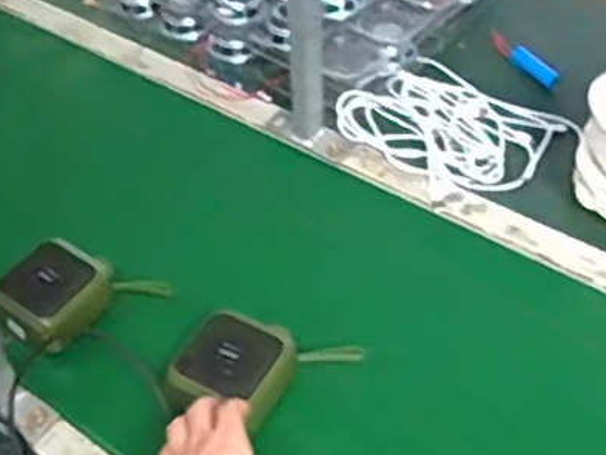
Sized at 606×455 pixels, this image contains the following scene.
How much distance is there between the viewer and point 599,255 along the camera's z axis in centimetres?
82.9

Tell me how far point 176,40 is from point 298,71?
280mm

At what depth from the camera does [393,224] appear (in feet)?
3.61

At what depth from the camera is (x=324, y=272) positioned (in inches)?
45.09

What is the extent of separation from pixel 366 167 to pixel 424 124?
0.269 feet

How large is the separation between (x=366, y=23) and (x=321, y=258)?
0.31m

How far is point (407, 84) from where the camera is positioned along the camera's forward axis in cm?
101.5

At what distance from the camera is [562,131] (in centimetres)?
95.2

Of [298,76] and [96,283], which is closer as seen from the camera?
[96,283]

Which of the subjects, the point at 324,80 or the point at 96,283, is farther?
the point at 324,80

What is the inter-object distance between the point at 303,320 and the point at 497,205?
0.36 m

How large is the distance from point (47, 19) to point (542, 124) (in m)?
0.67

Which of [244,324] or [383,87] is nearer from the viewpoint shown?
[244,324]

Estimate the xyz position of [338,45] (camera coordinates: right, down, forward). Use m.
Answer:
(0.042, -0.217, 1.028)

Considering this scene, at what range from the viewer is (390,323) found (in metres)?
1.09

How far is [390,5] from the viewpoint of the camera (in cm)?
107.7

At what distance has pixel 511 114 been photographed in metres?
0.97

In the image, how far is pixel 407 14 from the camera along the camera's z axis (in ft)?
3.52

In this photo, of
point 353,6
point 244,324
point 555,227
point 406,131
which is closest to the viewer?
point 244,324

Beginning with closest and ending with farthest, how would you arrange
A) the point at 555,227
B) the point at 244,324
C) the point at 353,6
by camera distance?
1. the point at 244,324
2. the point at 555,227
3. the point at 353,6

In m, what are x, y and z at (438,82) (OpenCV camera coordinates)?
(0.158, -0.169, 1.016)

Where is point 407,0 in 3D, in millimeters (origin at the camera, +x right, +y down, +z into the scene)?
(131, -284, 1086)

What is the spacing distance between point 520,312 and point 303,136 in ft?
1.07
